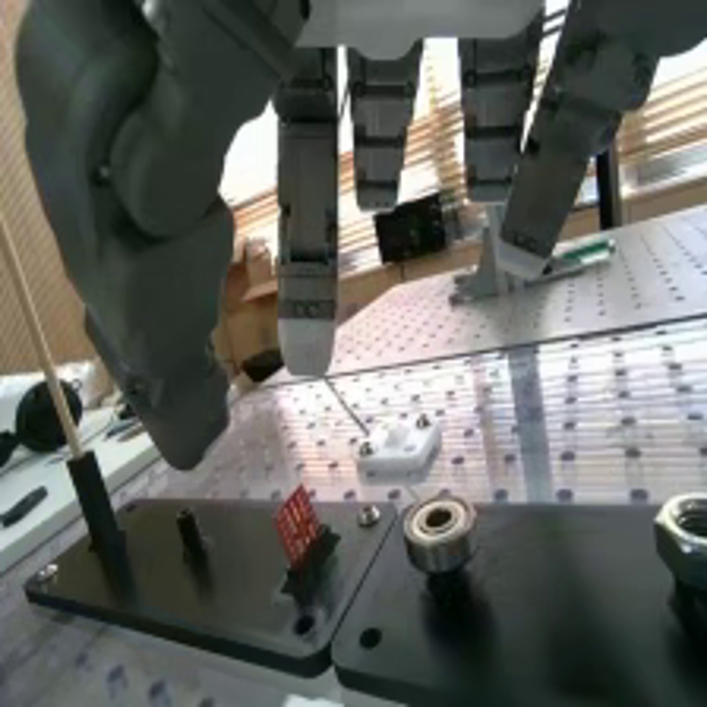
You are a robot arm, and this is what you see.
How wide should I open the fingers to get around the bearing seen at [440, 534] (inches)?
I'd estimate 0.8 in.

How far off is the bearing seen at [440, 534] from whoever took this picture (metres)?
The bearing seen at [440, 534] sits about 0.136 m away.

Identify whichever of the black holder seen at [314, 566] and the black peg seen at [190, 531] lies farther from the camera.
The black peg, by depth.

